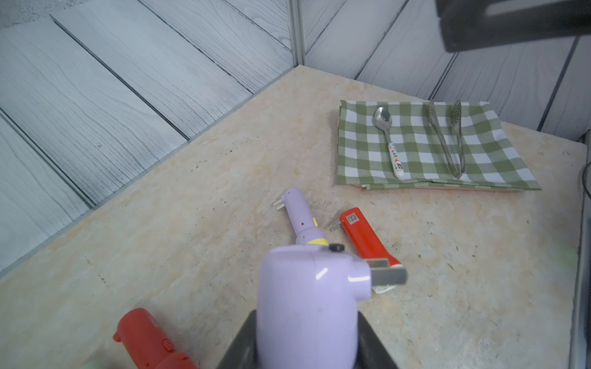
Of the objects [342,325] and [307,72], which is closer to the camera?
[342,325]

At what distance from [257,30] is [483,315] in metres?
0.702

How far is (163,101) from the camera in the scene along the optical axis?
1.539 ft

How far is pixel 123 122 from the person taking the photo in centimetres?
43.1

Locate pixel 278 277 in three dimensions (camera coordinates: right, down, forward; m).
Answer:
(-0.006, 0.028, 0.067)

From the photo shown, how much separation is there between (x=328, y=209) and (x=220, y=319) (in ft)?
0.705

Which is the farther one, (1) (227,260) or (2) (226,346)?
(1) (227,260)

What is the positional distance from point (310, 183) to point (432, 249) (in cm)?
21.3

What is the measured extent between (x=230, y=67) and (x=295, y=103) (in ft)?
0.607

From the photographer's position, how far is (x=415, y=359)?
0.228 m

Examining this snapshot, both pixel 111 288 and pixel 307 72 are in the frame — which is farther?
pixel 307 72

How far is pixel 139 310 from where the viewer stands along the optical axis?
26.3cm

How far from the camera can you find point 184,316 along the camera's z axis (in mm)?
277

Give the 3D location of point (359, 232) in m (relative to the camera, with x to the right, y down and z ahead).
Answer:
(0.090, 0.064, 0.294)

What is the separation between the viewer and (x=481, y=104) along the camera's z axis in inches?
16.88

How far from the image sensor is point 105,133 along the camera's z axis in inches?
16.29

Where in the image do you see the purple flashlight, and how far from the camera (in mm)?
[311, 283], 64 mm

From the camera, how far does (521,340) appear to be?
0.753 ft
